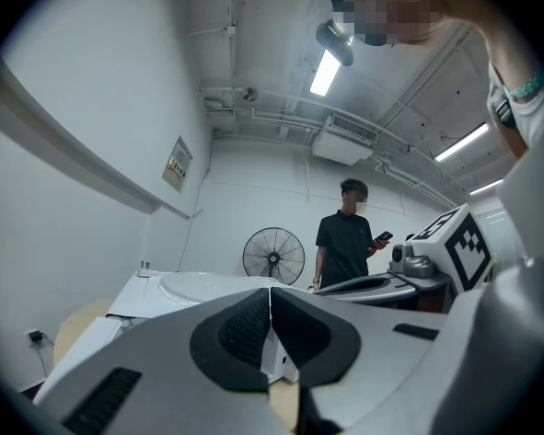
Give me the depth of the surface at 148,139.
About 81.4 centimeters
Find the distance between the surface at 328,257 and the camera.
About 102.4 centimeters
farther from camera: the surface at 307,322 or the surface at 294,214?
The surface at 294,214
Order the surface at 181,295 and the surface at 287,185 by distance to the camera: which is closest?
The surface at 181,295
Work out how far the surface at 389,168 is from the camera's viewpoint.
About 219.0 centimeters
